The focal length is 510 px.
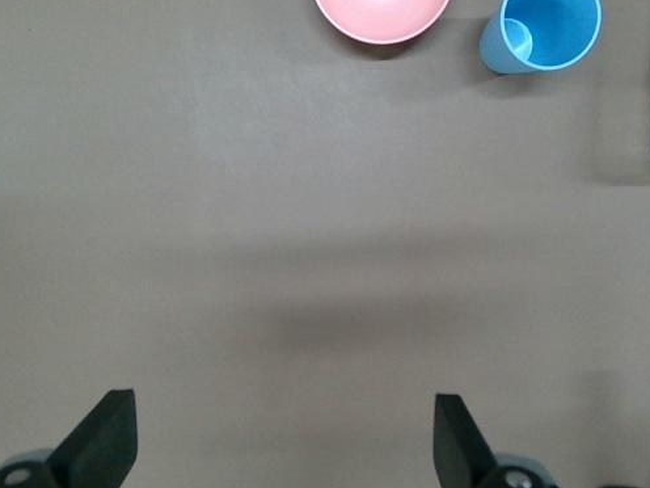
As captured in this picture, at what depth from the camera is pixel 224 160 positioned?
533 mm

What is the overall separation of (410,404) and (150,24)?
49.7cm

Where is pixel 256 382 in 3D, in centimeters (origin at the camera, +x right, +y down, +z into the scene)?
(-7.7, 15.5, 57.5)

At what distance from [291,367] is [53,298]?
27.5cm

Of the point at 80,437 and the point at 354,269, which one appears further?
the point at 354,269

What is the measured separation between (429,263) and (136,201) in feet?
1.055

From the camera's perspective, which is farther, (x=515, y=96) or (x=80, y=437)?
(x=515, y=96)

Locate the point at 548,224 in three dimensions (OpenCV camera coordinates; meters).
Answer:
(0.240, -0.021, 0.544)

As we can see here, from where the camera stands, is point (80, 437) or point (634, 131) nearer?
point (80, 437)

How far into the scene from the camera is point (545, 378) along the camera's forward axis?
573 millimetres

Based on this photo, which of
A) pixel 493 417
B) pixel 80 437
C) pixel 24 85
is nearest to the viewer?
pixel 80 437

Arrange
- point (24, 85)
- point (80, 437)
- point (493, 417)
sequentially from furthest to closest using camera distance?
1. point (493, 417)
2. point (24, 85)
3. point (80, 437)

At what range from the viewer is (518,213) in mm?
542

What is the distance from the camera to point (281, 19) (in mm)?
509

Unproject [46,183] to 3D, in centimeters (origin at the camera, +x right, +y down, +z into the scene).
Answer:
(-29.9, -6.6, 53.8)

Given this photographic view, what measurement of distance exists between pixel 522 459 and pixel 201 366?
37.8 cm

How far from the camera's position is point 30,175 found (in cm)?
53.7

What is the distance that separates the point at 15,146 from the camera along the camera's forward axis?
1.745ft

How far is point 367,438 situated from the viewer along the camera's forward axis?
587mm

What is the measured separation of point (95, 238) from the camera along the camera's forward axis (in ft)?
1.799

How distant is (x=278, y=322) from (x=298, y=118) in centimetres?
22.1

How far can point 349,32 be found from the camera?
467mm

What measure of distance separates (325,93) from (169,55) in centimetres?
16.7
